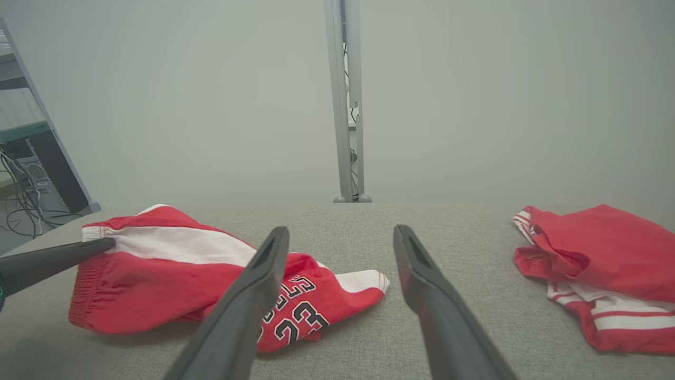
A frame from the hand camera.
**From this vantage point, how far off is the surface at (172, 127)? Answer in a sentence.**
The camera sees the surface at (172, 127) at a depth of 77.1 centimetres.

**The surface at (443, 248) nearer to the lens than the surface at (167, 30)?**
yes

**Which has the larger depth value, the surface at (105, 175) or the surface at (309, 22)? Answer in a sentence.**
Of the surface at (105, 175) and the surface at (309, 22), the more remote from the camera is the surface at (105, 175).

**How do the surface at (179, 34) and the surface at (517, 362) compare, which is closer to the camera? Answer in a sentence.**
Weighing the surface at (179, 34) against the surface at (517, 362) for camera distance, the nearer is the surface at (517, 362).

